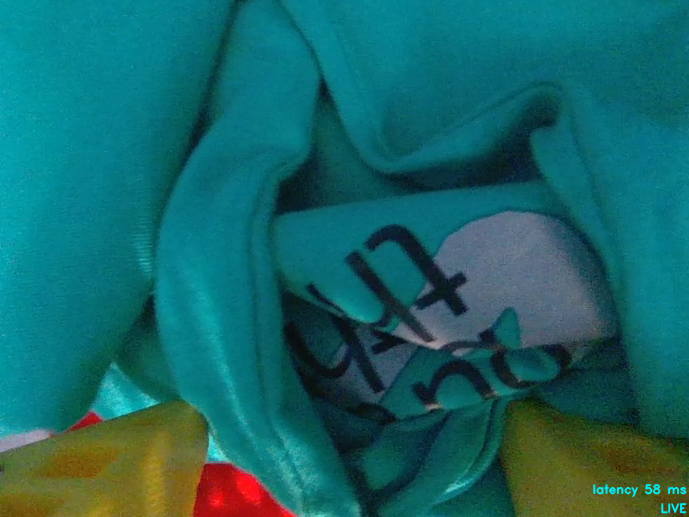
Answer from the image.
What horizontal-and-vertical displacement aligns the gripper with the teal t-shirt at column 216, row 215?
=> Left: 0.023 m, up: 0.048 m
